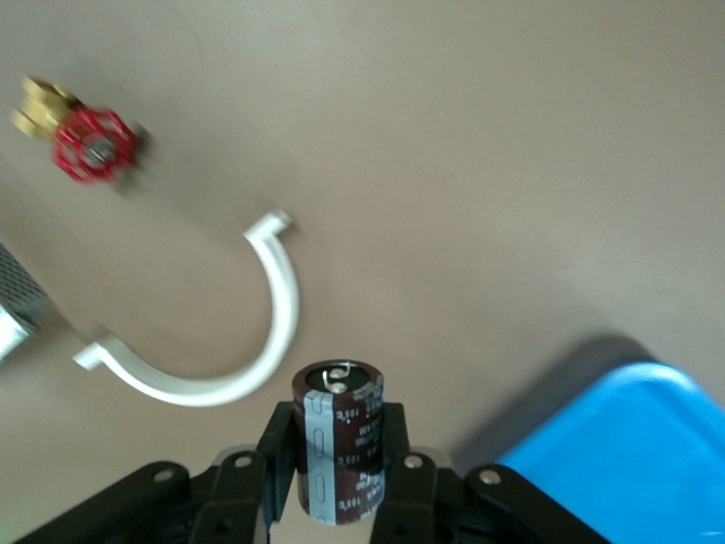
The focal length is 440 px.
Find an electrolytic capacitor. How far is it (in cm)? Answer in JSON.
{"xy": [339, 439], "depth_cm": 13.0}
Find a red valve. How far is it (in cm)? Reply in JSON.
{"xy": [92, 142], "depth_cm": 27.6}
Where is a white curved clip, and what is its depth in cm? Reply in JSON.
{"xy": [241, 384], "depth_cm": 32.5}
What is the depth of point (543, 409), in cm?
33.4
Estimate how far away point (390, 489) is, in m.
0.104
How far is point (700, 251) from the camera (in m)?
0.295
